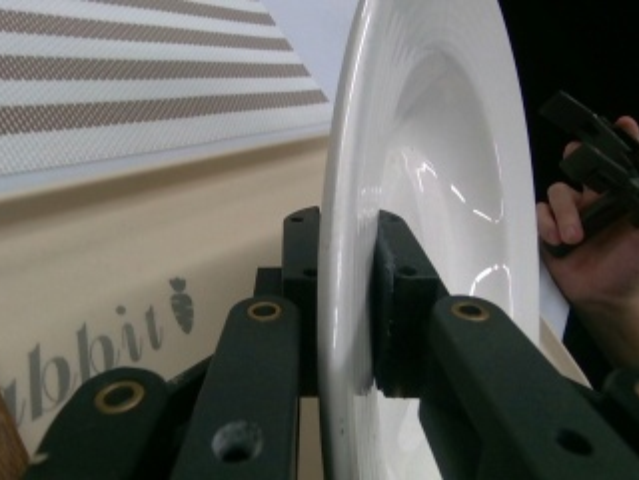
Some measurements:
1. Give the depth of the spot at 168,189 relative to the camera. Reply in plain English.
That's 0.166m.
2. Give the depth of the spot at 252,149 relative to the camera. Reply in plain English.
That's 0.201m.
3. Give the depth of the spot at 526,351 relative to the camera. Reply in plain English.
That's 0.067m.
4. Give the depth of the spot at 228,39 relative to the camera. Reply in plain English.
That's 0.259m.
